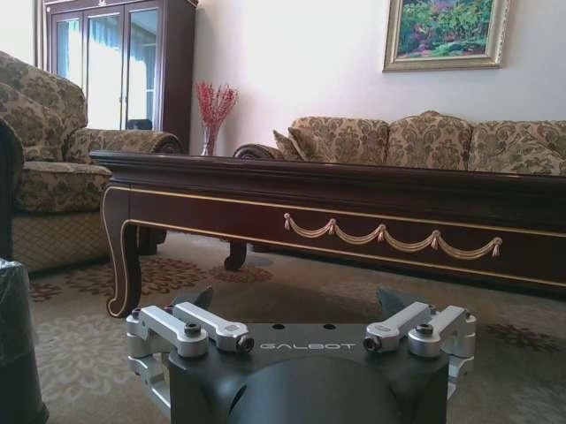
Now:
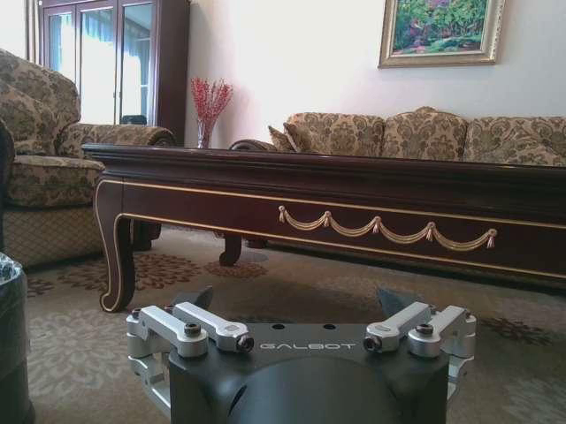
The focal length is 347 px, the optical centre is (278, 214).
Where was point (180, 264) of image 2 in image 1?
[186, 269]
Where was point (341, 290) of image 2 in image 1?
[346, 295]
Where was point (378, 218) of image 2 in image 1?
[382, 226]
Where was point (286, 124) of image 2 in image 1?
[290, 129]
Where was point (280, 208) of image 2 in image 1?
[286, 215]
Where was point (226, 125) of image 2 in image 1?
[231, 130]
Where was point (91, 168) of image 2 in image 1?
[98, 173]
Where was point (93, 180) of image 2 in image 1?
[100, 186]
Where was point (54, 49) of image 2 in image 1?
[61, 55]
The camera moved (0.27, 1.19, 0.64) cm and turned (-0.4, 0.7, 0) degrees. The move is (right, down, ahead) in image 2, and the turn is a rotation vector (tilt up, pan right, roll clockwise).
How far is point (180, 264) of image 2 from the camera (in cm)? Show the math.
Match in image 1: (186, 269)
Lens distortion: small
With the camera's turn undone = (186, 269) rotated by (0.4, -0.7, 0) degrees = (182, 267)
Parallax in y = 267 − 264 = 3 px, too small to triangulate
Depth ≈ 165.2 cm
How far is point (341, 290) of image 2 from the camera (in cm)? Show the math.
Match in image 1: (346, 295)
Lens distortion: small
With the camera's turn undone = (346, 295) rotated by (0.4, -0.7, 0) degrees = (342, 292)
Parallax in y = 292 − 290 = 2 px, too small to triangulate
Depth ≈ 146.1 cm
